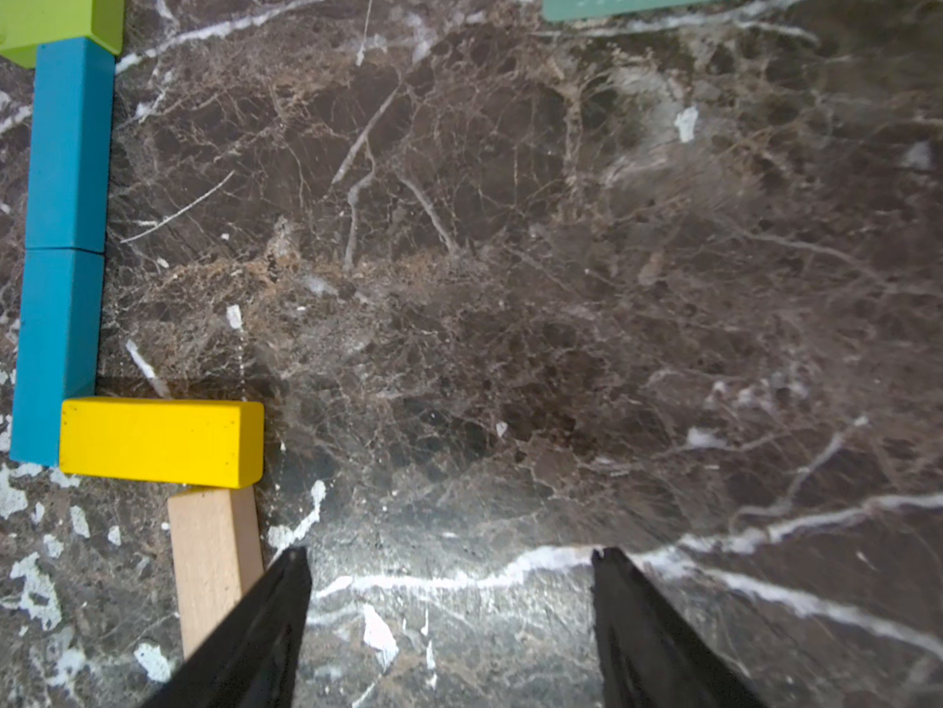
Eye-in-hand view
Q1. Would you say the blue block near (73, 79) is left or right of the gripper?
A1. left

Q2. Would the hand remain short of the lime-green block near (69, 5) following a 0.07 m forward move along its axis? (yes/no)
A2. yes

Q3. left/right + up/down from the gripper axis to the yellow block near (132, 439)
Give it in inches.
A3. Move 5.2 in left and 1.1 in down.

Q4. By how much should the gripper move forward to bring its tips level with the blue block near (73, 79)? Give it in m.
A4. It's 0.152 m.

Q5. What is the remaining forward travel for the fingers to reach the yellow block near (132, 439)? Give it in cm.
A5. Something like 7.5 cm.

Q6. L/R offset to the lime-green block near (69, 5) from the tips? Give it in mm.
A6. That's 173 mm left.

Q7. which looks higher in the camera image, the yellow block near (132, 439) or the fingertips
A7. In the camera image, the yellow block near (132, 439) appears higher than the fingertips.

